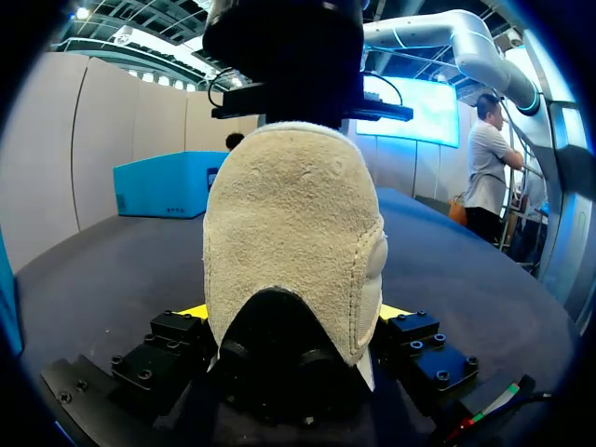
Query: Tell me the distance from the viewpoint to pixel (306, 222).
Result: 0.06 m
Query: Pick the farther one: pixel (197, 137) or pixel (434, 109).
Result: pixel (197, 137)
Query: If you measured from the camera, how much farther would pixel (226, 127) be than pixel (223, 113)?
Result: 2.15 m
Query: Pixel (393, 95) is how far from the camera?
Result: 1.41 m
Query: Distance from pixel (393, 95) to pixel (226, 127)?
Result: 2.05 m
Query: How far back from the lens is pixel (155, 115)?
Result: 1.45 m
